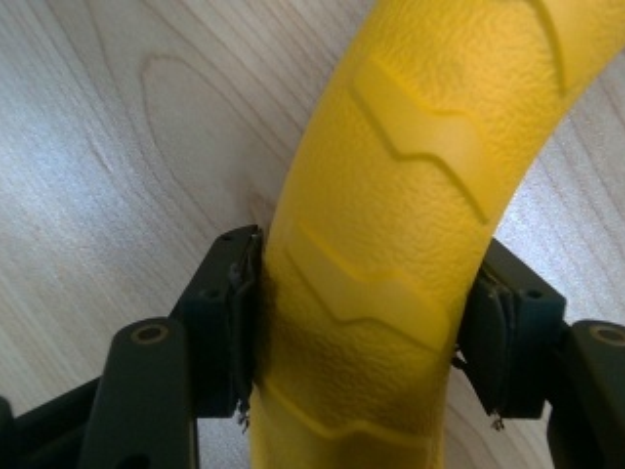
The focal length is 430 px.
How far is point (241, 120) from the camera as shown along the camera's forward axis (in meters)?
0.106

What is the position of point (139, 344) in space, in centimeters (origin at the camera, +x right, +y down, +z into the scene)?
(-2.6, 1.6, 6.3)

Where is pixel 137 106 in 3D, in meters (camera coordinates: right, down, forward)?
(-0.044, -0.032, 0.107)

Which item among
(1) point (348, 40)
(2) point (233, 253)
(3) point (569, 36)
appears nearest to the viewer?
(3) point (569, 36)

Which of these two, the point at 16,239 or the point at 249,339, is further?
the point at 16,239

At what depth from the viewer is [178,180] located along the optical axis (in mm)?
109

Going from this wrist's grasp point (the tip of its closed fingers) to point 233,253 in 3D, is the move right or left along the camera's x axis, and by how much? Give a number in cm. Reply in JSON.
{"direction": "left", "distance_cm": 2.5}

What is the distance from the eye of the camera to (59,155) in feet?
0.358

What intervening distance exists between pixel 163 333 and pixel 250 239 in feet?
0.094

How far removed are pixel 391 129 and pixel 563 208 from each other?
7.0 centimetres

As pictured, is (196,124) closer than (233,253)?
No

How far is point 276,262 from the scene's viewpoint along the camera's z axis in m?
0.071

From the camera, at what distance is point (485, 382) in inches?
2.93

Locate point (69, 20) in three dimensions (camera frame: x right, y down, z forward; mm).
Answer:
(-60, -53, 104)

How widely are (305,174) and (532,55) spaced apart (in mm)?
36

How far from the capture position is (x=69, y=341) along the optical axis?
0.117 metres

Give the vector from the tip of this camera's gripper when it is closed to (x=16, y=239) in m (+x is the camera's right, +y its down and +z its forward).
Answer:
(-0.089, -0.005, 0.001)

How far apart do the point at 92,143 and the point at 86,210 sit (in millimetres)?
17

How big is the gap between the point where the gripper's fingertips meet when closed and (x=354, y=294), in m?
0.049

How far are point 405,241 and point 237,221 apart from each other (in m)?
0.058

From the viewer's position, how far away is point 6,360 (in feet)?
0.388

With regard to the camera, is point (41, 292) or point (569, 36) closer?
point (569, 36)

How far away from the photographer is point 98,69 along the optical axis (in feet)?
0.347

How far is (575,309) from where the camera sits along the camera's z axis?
110mm

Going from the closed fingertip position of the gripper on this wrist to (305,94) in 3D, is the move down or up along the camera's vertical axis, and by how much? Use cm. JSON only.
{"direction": "up", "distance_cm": 4.1}

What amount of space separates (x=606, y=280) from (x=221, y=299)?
0.099 metres

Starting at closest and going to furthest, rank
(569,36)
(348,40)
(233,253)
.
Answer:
(569,36), (233,253), (348,40)
